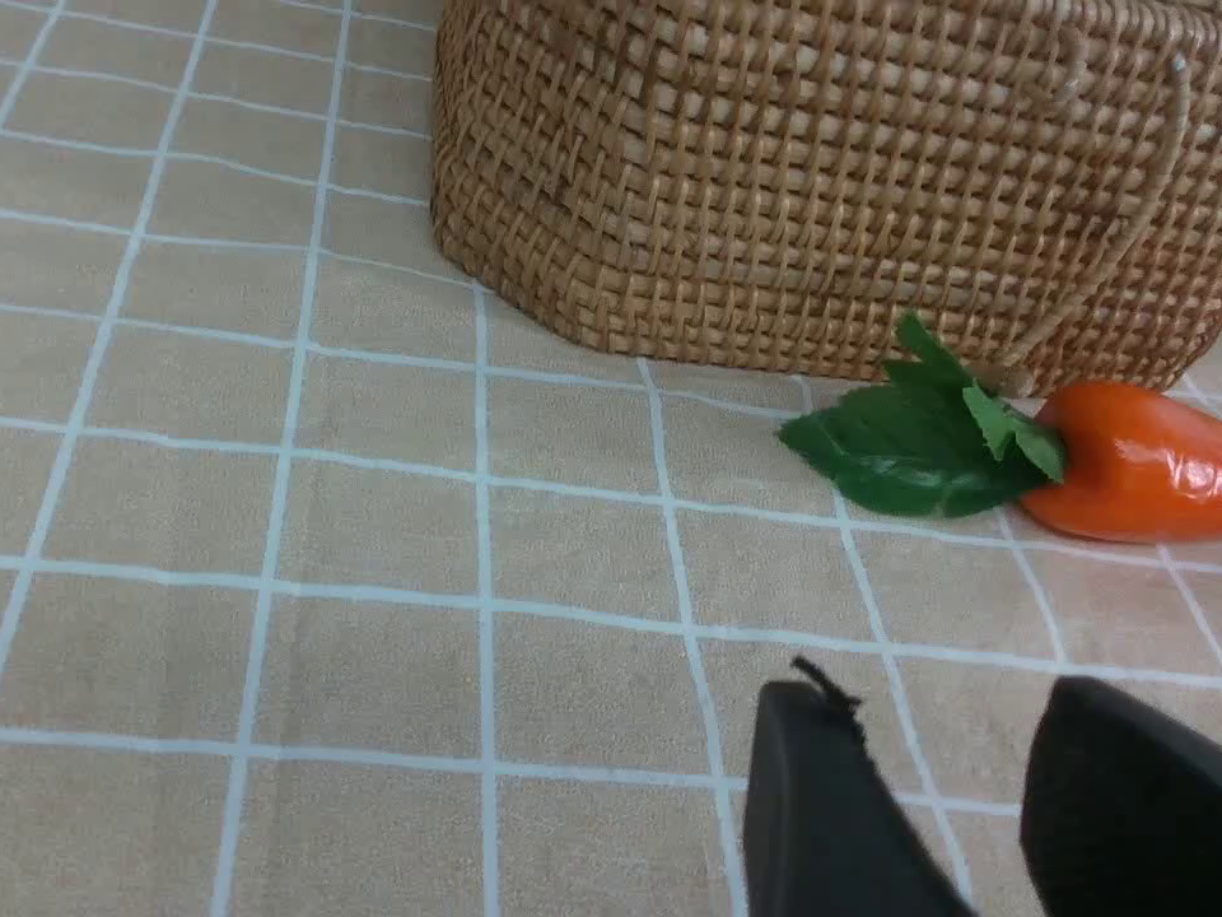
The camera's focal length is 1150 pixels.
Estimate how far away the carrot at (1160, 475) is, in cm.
31.5
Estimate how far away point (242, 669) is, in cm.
23.8
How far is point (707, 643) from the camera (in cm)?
27.1
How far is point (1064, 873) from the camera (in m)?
0.106
